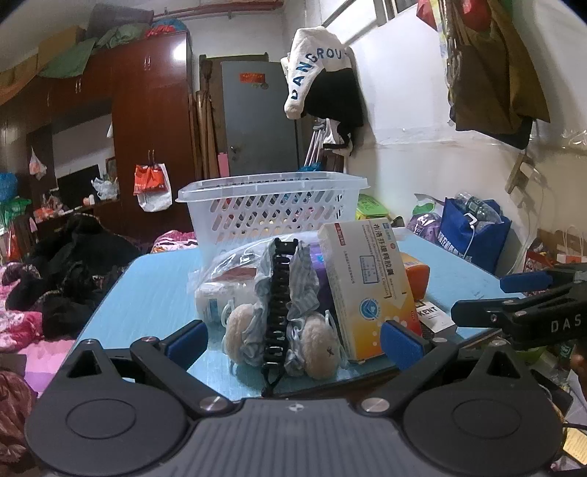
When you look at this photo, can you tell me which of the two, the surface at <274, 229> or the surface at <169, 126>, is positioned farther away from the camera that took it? the surface at <169, 126>
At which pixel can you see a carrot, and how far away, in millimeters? no carrot in this image
